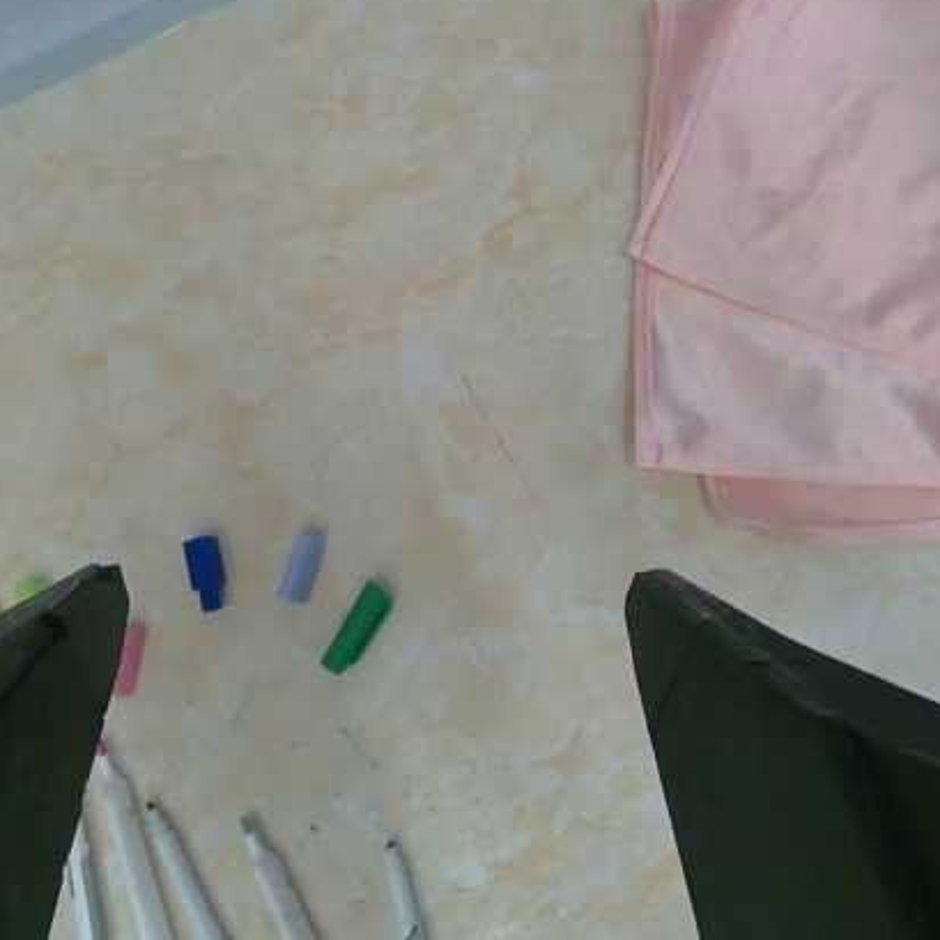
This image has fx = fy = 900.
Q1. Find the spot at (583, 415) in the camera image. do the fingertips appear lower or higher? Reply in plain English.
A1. The fingertips are lower in the camera image.

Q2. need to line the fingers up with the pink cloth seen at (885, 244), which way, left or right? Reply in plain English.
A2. In this image, the pink cloth seen at (885, 244) sits on the gripper's right.

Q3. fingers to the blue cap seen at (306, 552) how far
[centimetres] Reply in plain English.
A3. Distance from the claw tips to the blue cap seen at (306, 552) is estimated at 25.1 centimetres.

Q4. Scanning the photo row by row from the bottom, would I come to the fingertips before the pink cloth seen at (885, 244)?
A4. Yes.

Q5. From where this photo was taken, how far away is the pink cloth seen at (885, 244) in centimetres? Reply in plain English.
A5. In camera coordinates, the pink cloth seen at (885, 244) has a depth of 37.2 centimetres.

